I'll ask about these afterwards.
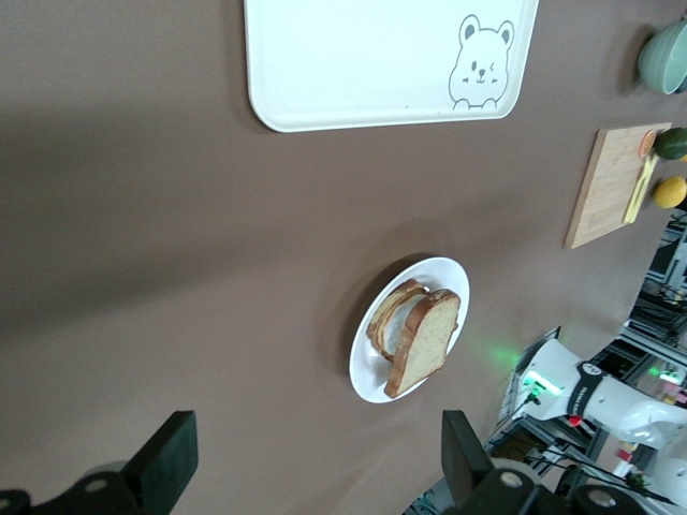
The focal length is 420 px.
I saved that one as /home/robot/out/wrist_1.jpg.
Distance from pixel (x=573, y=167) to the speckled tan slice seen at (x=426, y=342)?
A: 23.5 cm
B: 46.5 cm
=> B
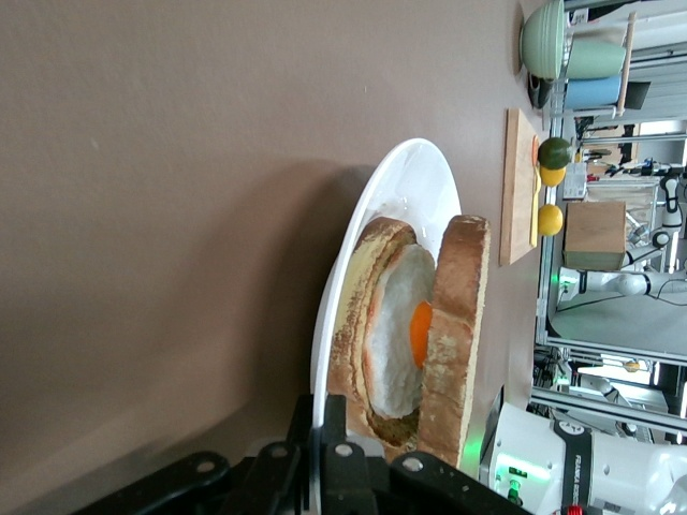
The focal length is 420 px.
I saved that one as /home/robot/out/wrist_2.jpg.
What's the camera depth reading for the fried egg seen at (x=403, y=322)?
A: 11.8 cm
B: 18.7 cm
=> B
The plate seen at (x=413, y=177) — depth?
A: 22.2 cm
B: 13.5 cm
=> A
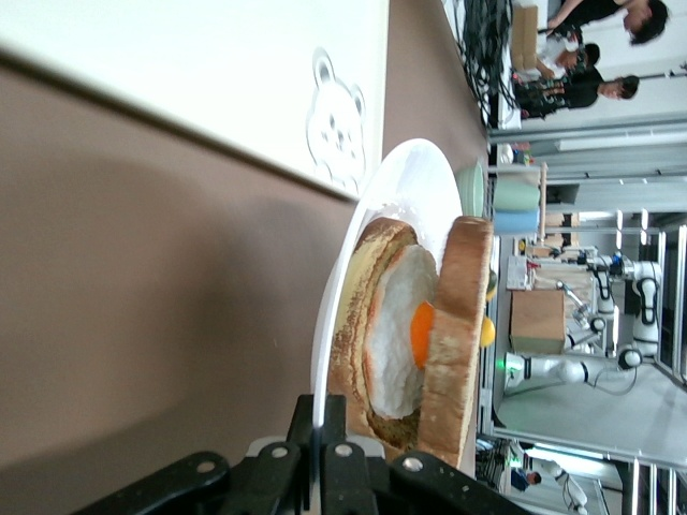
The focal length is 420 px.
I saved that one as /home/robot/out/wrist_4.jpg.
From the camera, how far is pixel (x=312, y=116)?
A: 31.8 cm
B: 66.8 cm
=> A
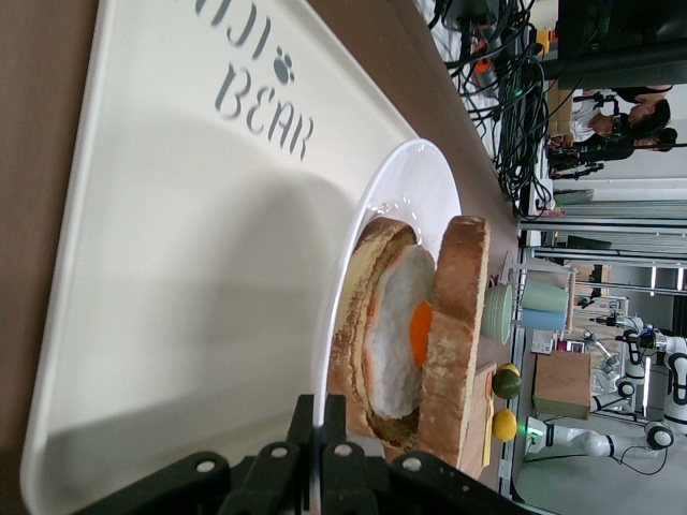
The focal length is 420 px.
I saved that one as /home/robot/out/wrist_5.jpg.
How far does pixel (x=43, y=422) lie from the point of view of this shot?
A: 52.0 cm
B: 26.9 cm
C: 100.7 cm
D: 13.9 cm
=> D
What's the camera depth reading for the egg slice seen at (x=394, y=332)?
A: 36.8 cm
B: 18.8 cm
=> B
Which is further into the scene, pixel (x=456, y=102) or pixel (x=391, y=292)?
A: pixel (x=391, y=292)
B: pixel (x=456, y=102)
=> B
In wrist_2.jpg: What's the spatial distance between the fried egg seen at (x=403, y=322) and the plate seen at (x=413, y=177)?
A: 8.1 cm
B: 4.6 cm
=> A
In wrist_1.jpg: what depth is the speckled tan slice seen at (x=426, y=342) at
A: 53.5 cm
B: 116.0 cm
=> A
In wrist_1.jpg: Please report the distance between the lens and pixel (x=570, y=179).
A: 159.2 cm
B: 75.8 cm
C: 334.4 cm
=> B
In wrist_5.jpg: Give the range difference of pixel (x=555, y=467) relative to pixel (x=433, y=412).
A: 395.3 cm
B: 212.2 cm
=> B
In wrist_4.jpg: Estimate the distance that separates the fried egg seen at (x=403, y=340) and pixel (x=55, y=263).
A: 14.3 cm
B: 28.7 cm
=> A
